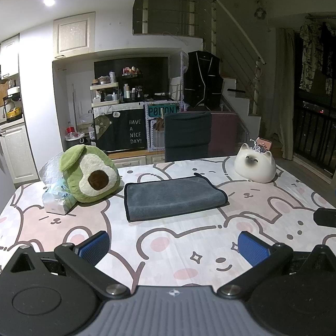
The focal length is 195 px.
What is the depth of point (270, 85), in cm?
255.9
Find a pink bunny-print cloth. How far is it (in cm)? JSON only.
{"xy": [187, 244], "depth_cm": 45.1}
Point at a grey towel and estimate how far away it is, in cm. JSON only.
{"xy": [174, 198], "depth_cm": 59.4}
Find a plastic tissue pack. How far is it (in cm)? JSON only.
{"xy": [55, 198], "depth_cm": 50.6}
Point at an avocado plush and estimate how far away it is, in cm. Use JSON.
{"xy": [88, 174], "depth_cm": 55.7}
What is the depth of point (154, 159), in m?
2.394
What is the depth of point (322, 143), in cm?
220.3
